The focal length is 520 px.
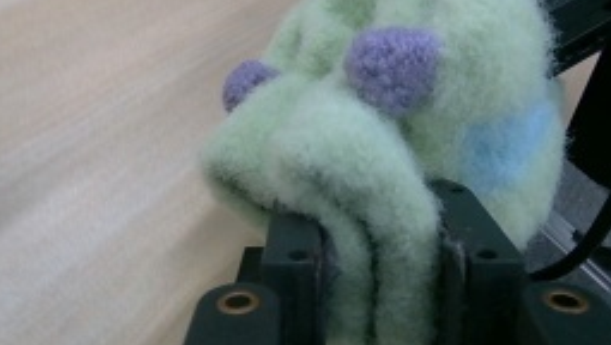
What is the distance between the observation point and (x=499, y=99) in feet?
0.275

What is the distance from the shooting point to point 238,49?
205 millimetres

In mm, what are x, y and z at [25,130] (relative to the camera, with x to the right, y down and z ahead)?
(-80, -12, 152)

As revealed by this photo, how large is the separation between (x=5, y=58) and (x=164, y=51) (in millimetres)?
50

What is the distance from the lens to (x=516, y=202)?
95 millimetres

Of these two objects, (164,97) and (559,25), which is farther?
(164,97)

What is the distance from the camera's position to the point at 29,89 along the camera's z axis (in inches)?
6.27

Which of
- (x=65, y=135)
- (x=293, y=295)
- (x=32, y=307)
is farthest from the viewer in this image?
(x=65, y=135)

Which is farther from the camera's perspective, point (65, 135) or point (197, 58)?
point (197, 58)

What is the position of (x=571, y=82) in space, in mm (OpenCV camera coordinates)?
(159, -54, 304)

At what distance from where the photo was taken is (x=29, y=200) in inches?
5.62

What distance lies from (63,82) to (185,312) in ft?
0.268

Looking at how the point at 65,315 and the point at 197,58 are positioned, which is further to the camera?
the point at 197,58

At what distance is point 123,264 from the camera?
5.68 inches

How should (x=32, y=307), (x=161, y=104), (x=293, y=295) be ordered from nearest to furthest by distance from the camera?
(x=293, y=295), (x=32, y=307), (x=161, y=104)

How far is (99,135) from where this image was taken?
162 mm

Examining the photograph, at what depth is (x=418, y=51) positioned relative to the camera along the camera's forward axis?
79mm

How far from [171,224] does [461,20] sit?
10.6 centimetres

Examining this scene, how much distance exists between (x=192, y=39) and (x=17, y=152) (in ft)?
0.251

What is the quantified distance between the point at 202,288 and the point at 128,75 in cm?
7.7

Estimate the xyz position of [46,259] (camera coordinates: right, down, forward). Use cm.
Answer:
(-6.7, 2.3, 13.7)

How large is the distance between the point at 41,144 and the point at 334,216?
108mm

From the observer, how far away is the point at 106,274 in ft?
0.462
